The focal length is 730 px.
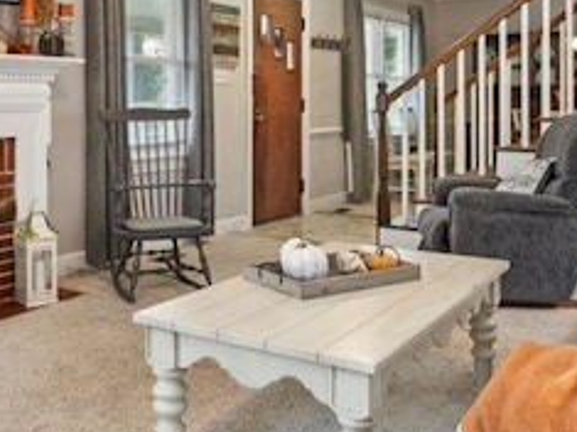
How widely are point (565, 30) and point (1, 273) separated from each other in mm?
3586

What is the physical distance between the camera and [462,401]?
2751 millimetres

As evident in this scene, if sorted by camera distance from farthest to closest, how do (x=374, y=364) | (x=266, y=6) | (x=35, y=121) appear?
(x=266, y=6) > (x=35, y=121) > (x=374, y=364)

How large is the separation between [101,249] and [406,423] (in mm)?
2461

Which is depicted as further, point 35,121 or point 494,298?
point 35,121

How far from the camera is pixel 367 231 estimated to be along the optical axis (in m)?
6.02

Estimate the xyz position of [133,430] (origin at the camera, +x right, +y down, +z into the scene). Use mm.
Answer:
(-504, 672, 2408)

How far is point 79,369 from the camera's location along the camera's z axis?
2905 millimetres

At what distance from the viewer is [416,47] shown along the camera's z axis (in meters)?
8.78

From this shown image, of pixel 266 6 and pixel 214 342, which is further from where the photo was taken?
pixel 266 6

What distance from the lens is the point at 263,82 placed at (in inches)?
240

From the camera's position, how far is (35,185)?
3.82 m

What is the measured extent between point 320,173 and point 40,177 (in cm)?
370

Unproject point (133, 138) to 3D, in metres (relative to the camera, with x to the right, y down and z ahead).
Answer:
(-1.00, -0.50, 4.62)

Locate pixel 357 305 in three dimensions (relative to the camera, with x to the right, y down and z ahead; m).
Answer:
(0.18, 0.25, 2.23)

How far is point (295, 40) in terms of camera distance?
647cm

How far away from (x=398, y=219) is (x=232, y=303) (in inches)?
122

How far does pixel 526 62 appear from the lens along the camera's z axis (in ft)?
16.4

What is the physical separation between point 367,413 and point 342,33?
19.4 feet

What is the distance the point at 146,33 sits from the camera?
195 inches

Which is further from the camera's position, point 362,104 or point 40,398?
point 362,104

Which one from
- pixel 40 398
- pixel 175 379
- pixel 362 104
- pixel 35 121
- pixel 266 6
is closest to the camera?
pixel 175 379

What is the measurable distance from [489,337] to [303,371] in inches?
48.1
